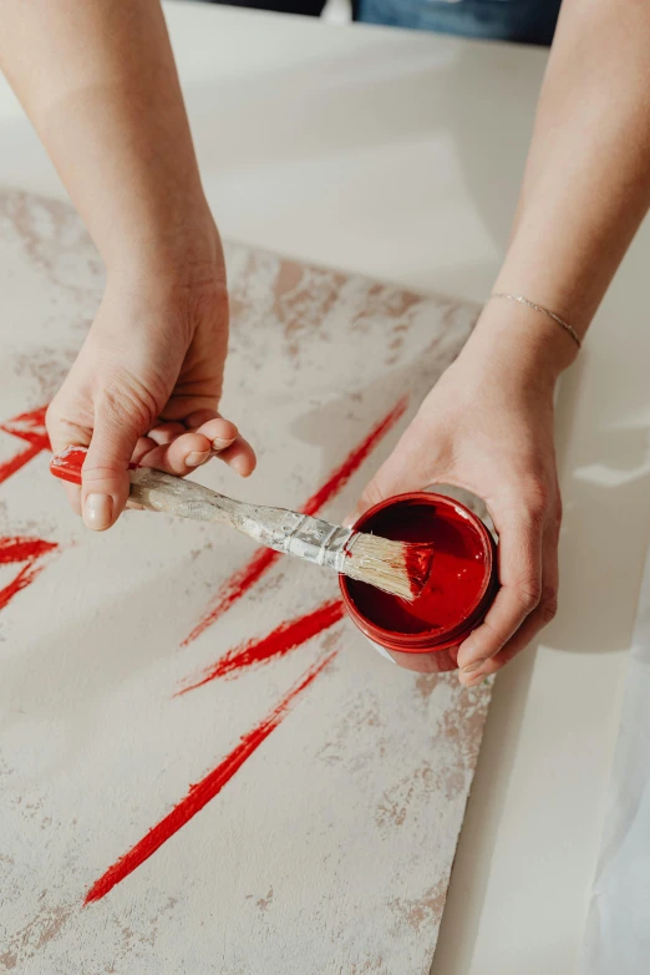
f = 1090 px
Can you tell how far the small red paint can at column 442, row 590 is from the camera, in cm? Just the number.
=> 50.3
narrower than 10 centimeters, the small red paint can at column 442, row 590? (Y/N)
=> Y
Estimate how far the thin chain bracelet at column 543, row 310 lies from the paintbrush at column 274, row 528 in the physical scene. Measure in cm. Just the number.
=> 18.4
